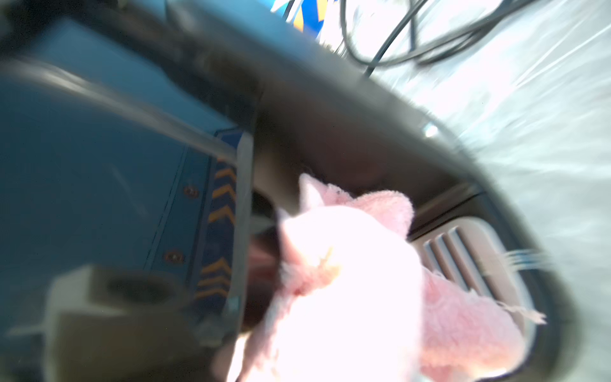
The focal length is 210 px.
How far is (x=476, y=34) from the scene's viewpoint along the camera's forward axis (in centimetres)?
17.5

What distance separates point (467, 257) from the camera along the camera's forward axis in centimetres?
12.6

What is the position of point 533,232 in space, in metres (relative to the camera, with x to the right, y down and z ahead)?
(0.132, 0.024, 0.120)

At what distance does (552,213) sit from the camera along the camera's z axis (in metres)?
0.116

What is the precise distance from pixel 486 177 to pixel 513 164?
1.5 centimetres

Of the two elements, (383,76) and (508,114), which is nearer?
(508,114)

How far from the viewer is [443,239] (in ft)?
0.461

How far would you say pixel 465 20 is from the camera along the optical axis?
0.186 m

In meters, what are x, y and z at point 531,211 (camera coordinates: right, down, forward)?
(0.134, 0.013, 0.123)

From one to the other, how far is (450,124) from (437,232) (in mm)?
88

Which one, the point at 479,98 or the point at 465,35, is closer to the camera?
the point at 479,98

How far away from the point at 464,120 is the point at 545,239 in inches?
3.58

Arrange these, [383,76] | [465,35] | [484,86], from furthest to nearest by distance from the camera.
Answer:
[383,76]
[465,35]
[484,86]

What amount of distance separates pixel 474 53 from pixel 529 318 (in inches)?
6.98

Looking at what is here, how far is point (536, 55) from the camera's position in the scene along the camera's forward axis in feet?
0.454

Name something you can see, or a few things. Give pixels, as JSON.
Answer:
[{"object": "pink cloth", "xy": [347, 281]}]

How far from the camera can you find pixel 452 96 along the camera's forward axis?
0.179m

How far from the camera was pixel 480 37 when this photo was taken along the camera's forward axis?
0.564 ft
